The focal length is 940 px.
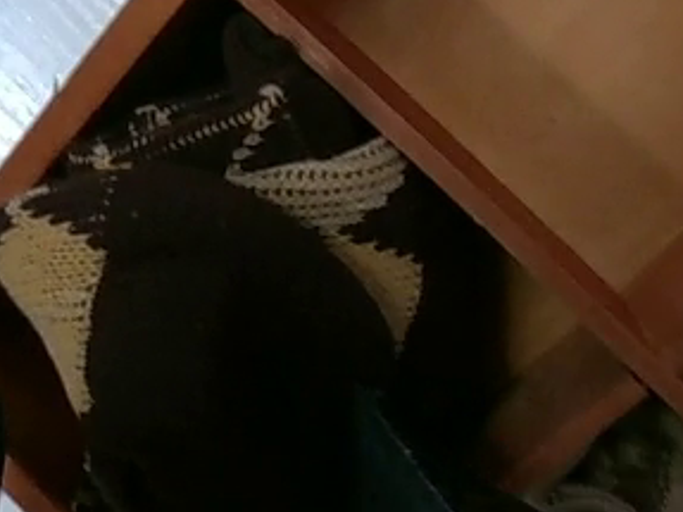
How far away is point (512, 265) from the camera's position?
0.172m

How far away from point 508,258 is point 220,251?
2.61 inches

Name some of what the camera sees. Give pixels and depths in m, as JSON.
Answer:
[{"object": "rolled dark brown argyle sock", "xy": [210, 375], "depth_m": 0.121}, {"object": "orange wooden box", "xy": [127, 53], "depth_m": 0.136}]

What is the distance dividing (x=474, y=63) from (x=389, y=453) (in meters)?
0.083

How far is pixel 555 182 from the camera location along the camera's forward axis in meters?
0.173

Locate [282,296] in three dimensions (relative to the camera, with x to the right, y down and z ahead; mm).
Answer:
(-8, 5, 125)

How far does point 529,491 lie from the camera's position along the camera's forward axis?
138 mm

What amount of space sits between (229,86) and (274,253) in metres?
0.026

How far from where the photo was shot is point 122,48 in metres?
0.136

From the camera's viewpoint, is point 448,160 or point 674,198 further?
point 674,198

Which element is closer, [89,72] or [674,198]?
[89,72]

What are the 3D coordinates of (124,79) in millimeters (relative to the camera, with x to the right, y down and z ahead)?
(-32, -26, 137)

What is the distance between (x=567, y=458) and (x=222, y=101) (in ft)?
0.228

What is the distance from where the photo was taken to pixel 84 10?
185mm

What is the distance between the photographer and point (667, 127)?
0.169 meters

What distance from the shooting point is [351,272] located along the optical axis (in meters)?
0.131

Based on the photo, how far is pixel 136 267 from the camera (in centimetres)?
12.0

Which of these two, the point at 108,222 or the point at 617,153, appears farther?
the point at 617,153
